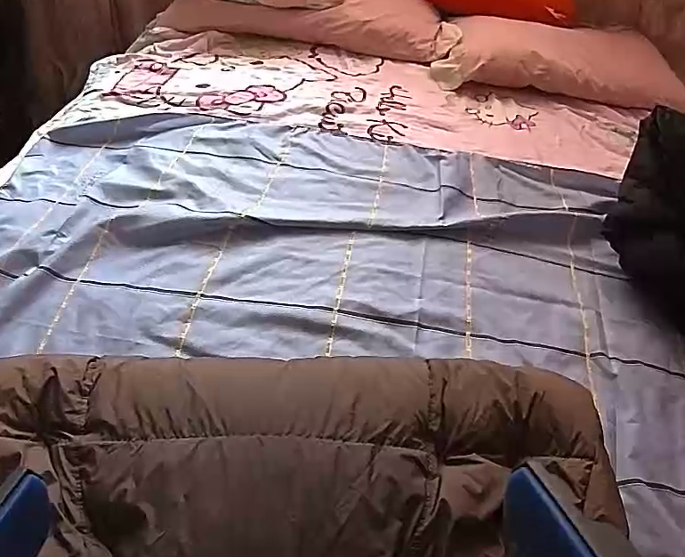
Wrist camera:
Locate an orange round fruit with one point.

This photo doesn't show any orange round fruit.

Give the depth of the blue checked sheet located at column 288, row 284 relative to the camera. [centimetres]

Roughly 63.5cm.

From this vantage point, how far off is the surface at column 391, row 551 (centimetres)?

32.3cm, roughly.

